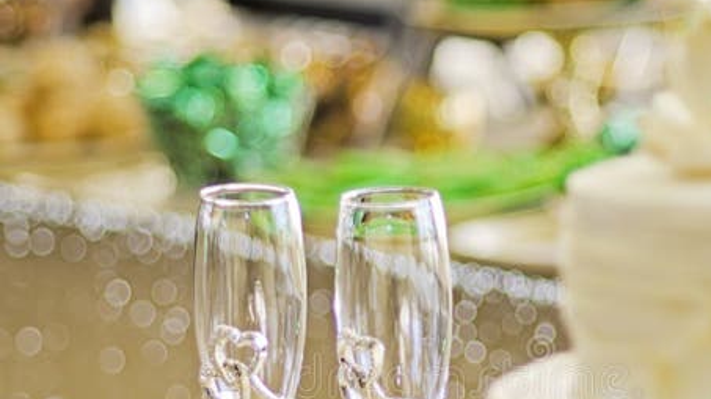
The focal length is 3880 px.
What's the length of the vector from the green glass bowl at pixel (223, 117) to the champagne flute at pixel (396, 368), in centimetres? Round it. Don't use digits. one hundred fifty-eight centimetres
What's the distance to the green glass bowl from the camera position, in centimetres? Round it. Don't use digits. three hundred forty centimetres
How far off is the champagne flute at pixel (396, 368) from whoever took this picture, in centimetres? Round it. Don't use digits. one hundred eighty-five centimetres
